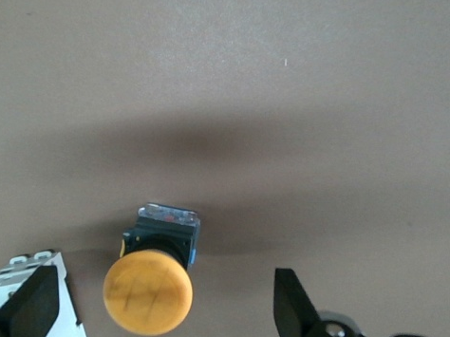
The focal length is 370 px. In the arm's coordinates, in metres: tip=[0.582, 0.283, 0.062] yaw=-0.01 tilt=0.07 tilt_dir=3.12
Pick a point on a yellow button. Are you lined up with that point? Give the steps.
Yellow button: pixel (146, 291)
Where the gripper would land: (170, 277)
Error right in the image ≈ -0.009 m
Error up in the image ≈ 0.000 m
Image right, in the arm's axes = (cos(yaw), sin(yaw)) = (cos(-0.01), sin(-0.01)) = (1.000, -0.010)
Image up, in the arm's axes = (-sin(yaw), cos(yaw)) = (0.010, 1.000)
Move = error right * image right + error up * image up = -0.009 * (1.000, -0.010) + 0.000 * (0.010, 1.000) = (-0.009, 0.000) m
Goal = tip + move = (0.582, 0.283) + (-0.009, 0.000) = (0.573, 0.283) m
Distance to move = sqrt((-0.009)^2 + 0.000^2) = 0.009 m
Lined up (within 0.02 m)? 0.009 < 0.02, so yes
